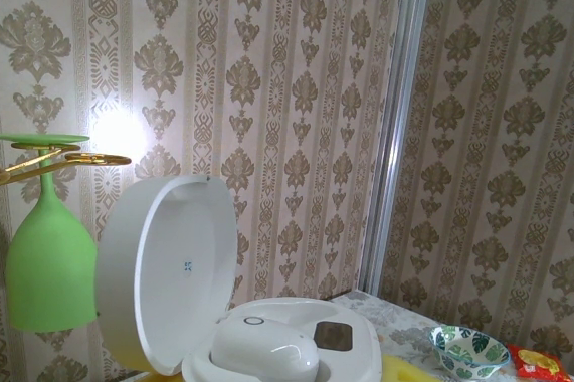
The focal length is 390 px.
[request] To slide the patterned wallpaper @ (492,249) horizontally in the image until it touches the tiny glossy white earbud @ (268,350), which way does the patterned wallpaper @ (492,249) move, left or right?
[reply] left
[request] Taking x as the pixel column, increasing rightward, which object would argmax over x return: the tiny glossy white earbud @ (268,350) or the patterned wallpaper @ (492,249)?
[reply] the patterned wallpaper
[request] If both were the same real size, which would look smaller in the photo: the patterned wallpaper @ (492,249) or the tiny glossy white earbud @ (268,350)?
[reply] the patterned wallpaper
